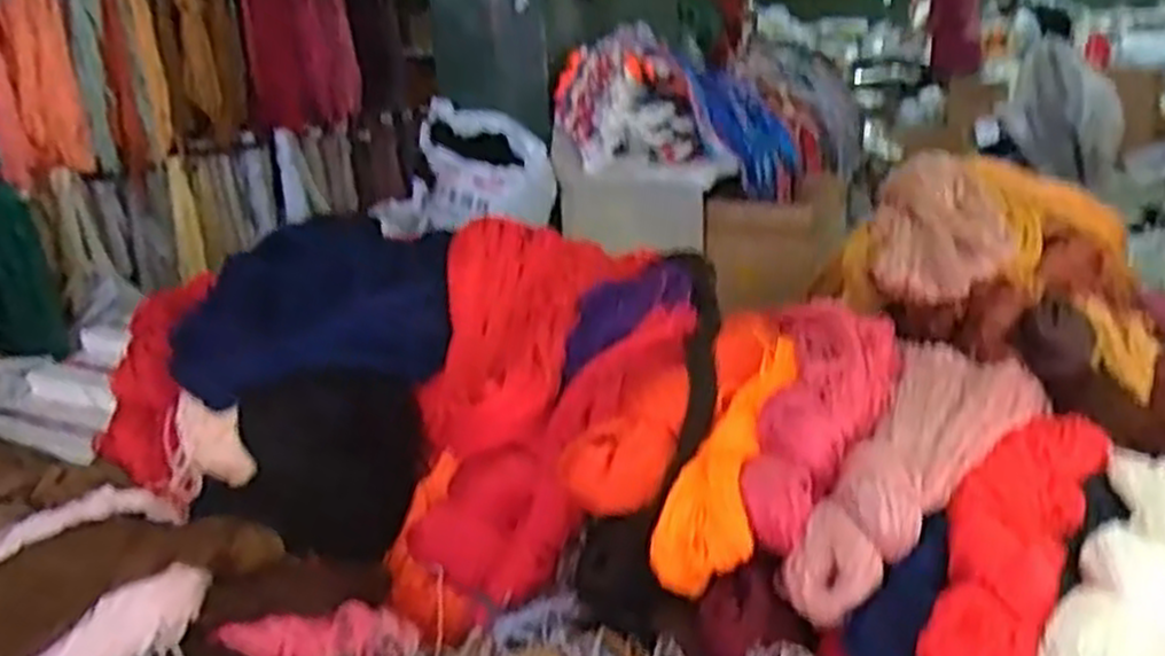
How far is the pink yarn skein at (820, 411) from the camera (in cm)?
72.2
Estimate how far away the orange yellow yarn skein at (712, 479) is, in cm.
70.9
